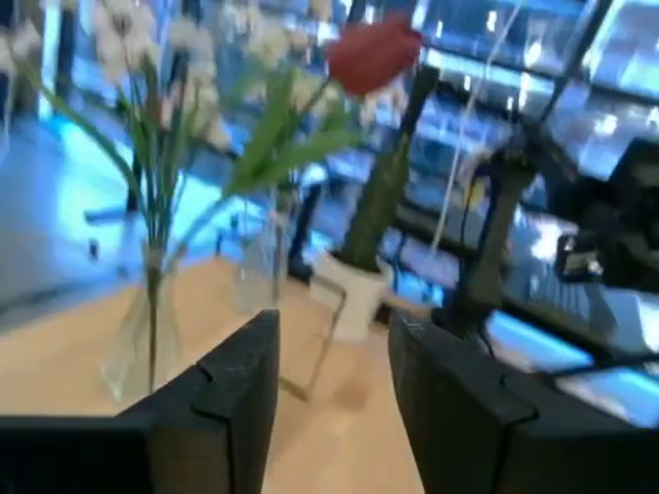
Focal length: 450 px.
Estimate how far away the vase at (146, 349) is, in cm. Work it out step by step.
True size ~ 9.7 cm
Edges: (121, 401), (173, 296)
Apparent size = sqrt((173 - 121)**2 + (401 - 296)**2) = 117 px
Distance = focal length * true size / apparent size = 450 * 9.7 / 117 = 37.3 cm
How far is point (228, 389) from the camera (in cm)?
6.8
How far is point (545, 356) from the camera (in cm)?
97.7
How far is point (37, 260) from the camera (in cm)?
210.5
